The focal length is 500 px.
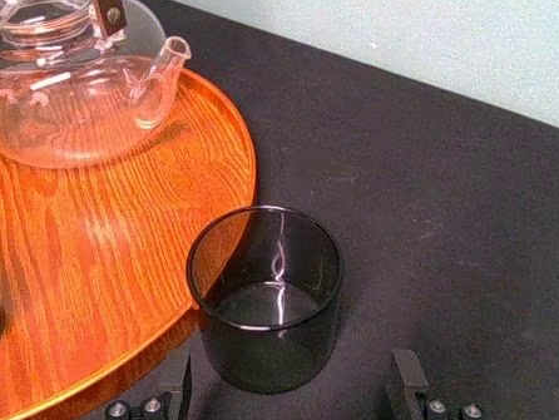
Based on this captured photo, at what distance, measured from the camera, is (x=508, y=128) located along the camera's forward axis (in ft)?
1.159

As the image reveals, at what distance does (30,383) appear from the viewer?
0.742ft

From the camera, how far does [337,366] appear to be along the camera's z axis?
0.230 metres

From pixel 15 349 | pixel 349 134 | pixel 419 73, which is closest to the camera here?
pixel 15 349

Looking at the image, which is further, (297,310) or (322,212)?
(322,212)

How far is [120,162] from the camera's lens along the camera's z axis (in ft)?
1.109

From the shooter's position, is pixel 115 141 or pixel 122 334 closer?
pixel 122 334

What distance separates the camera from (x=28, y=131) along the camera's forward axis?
30.2cm

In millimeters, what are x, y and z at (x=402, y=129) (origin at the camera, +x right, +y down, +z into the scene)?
(89, -58, 357)

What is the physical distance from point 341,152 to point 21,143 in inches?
8.18

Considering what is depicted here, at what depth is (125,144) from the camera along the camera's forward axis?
0.321 metres

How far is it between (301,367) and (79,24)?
0.233 metres

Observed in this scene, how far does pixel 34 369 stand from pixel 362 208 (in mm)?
197

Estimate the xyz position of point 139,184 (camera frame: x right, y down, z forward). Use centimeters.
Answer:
(-9.1, -1.6, 32.1)

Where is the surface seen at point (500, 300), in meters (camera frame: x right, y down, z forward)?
(0.113, 0.046, 0.252)

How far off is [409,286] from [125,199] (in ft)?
0.589

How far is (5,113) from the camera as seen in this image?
30.0 centimetres

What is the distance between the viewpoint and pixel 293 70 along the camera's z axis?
42.1cm

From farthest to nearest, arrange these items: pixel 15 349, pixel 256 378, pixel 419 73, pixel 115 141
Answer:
pixel 419 73 > pixel 115 141 > pixel 15 349 > pixel 256 378

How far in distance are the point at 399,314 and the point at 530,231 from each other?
0.101 meters

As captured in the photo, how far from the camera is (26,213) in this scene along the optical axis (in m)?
0.307

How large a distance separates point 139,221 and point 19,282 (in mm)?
74

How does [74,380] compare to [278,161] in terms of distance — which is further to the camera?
[278,161]
